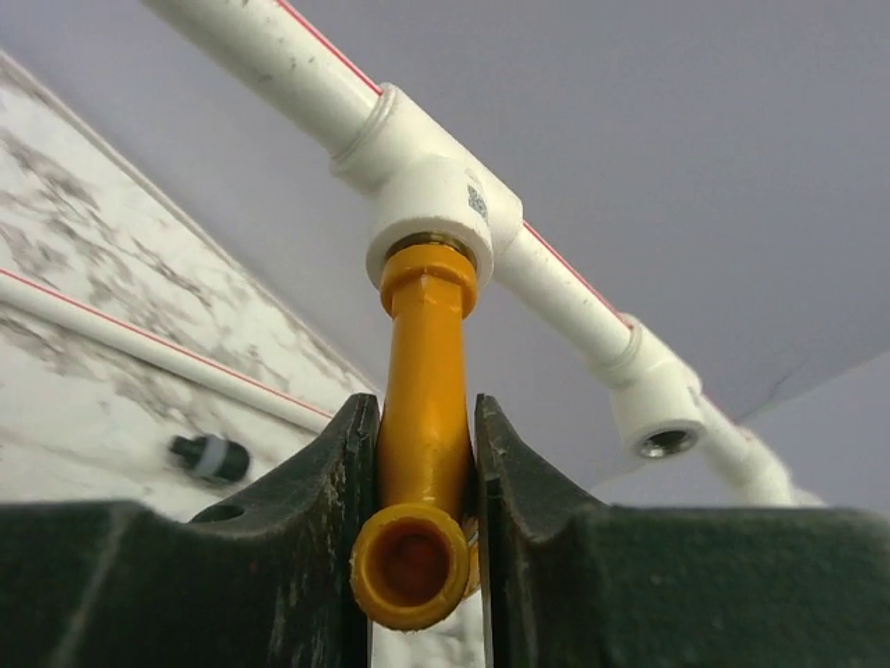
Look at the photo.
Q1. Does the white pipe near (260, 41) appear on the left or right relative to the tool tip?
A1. left

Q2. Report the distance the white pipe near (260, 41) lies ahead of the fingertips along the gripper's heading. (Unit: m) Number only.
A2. 0.069

